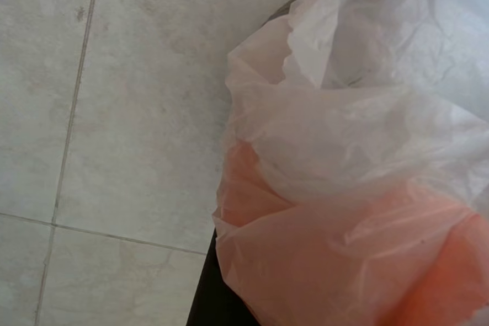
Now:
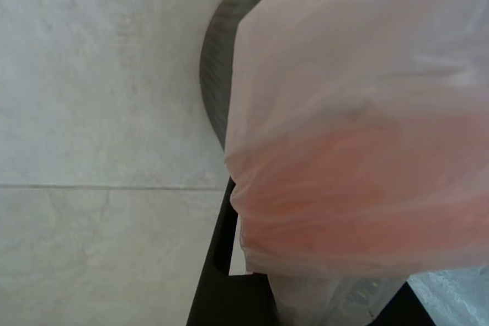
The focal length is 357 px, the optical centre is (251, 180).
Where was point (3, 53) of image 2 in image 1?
[120, 125]
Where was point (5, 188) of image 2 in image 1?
[85, 233]
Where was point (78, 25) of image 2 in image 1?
[186, 112]
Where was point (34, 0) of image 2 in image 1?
[157, 89]
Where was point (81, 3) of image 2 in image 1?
[193, 96]
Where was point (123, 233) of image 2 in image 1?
[173, 290]
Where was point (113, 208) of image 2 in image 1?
[171, 266]
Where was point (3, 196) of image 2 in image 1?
[82, 239]
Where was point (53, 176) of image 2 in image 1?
[129, 230]
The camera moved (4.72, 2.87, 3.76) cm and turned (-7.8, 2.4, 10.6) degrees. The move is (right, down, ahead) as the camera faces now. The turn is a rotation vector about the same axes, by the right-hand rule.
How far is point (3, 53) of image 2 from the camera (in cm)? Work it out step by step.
Match in image 1: (120, 125)
Lens distortion: small
Without the rotation = (120, 125) rotated by (7.8, -2.4, -10.6) degrees = (86, 101)
Parallax in x = 86 - 3 = 83 px
Pixels from centre = 86 - 251 = -165 px
Depth = (focal length * move right - pixels from centre * move ahead) / parallax = (357 * 4.72 - (-165) * 3.76) / 83 = (1685.04 - (-620.4)) / 83 = 2305.44 / 83 = 27.8 cm
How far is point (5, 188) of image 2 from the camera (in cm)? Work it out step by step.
Match in image 1: (85, 233)
Lens distortion: small
Without the rotation = (85, 233) rotated by (7.8, -2.4, -10.6) degrees = (78, 216)
Parallax in x = 78 - 5 = 73 px
Pixels from centre = 78 - 251 = -173 px
Depth = (focal length * move right - pixels from centre * move ahead) / parallax = (357 * 4.72 - (-173) * 3.76) / 73 = (1685.04 - (-650.48)) / 73 = 2335.52 / 73 = 32.0 cm
